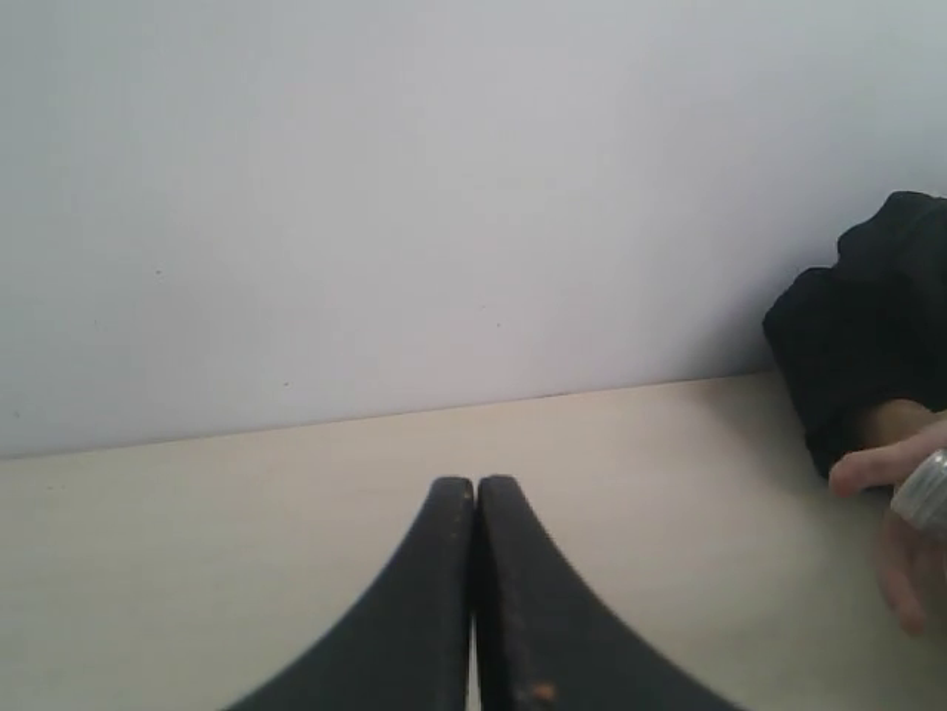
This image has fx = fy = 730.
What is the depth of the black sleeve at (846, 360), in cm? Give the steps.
Actual size: about 9.7 cm
Endpoints: (787, 384), (903, 339)
Size in pixels = sqrt((903 - 787)^2 + (384 - 339)^2) = 124 px
Depth = focal length * actual size / size in pixels = 730 * 9.7 / 124 = 57.1 cm
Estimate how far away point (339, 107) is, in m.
0.616
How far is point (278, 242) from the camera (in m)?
0.650
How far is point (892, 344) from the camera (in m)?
0.547
